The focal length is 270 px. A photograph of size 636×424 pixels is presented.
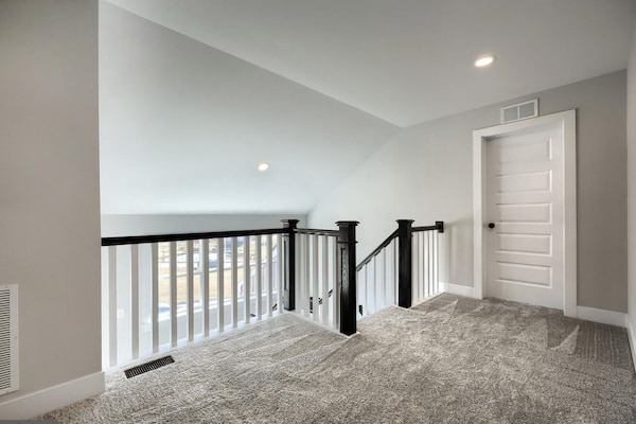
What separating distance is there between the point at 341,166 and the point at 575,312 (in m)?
3.44

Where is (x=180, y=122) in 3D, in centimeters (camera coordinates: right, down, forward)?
(-145, -94, 294)

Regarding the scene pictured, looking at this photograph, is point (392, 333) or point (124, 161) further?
point (124, 161)

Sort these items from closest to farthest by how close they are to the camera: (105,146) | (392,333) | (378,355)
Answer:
(378,355) → (392,333) → (105,146)

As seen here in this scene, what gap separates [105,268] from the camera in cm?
423

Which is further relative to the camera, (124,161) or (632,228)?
(124,161)

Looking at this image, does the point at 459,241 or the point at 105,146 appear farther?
the point at 459,241

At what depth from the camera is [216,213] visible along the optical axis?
5.25 m

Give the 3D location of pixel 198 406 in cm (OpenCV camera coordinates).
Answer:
(-66, 107, 149)

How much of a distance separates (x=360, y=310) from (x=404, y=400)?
300cm

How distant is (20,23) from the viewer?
4.69ft

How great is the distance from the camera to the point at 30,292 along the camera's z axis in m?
1.43

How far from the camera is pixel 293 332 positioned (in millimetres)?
2407

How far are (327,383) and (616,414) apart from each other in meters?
1.52

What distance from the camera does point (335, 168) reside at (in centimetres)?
466

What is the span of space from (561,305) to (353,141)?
3.19 metres

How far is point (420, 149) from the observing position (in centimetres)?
393

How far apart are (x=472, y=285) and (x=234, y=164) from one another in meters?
3.51

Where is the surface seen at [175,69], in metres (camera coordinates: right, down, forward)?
(-1.24, -1.24, 2.43)

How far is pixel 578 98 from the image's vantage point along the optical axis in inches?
106

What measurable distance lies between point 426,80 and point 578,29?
109cm

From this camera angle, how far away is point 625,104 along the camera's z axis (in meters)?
2.45

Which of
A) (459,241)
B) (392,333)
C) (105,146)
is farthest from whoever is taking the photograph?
(459,241)
